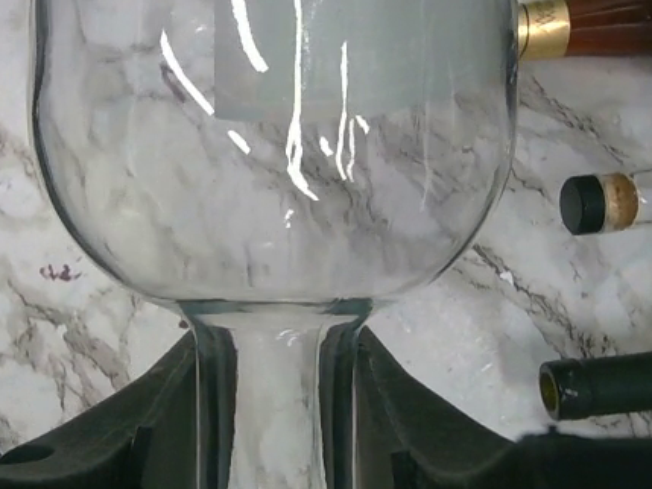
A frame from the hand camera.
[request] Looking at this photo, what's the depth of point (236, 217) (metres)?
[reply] I'd say 0.091m.
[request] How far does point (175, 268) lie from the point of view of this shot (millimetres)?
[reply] It's roughly 95mm from the lens.
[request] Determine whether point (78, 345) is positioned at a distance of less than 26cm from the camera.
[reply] No
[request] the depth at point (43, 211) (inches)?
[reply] Estimated at 14.0in.
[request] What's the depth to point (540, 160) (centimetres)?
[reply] Close to 34.6cm.
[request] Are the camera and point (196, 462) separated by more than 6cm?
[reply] Yes
